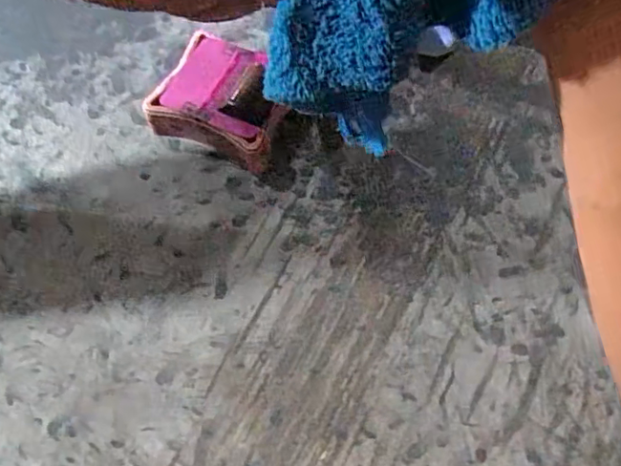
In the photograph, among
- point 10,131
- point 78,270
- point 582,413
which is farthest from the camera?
point 10,131

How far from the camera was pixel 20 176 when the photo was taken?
505 millimetres

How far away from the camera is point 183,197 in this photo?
0.490 meters

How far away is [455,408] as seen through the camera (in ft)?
1.325

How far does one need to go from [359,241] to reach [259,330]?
107mm

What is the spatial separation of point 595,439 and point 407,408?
12.7 cm

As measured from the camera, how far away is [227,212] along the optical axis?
481 millimetres

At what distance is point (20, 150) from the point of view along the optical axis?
51.5 cm

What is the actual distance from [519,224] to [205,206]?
0.259 metres

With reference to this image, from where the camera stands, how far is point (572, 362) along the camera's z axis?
0.412 m

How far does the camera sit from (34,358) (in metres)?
0.432

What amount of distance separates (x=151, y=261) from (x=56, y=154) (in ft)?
0.478

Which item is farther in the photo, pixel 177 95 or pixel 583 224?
pixel 177 95

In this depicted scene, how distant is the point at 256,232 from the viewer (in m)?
0.472

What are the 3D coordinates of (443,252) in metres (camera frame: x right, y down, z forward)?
(0.106, 0.016, 0.454)

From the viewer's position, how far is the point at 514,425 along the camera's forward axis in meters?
0.396

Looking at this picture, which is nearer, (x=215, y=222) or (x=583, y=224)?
(x=583, y=224)

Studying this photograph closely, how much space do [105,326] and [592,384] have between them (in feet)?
1.185

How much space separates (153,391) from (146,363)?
0.88 inches

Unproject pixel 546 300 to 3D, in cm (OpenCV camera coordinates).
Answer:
(17.9, 5.1, 43.4)

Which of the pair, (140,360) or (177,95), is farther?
(177,95)

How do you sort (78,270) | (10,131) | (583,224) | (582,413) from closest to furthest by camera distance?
(583,224) → (582,413) → (78,270) → (10,131)

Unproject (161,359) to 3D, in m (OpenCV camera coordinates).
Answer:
(-0.111, 0.095, 0.429)
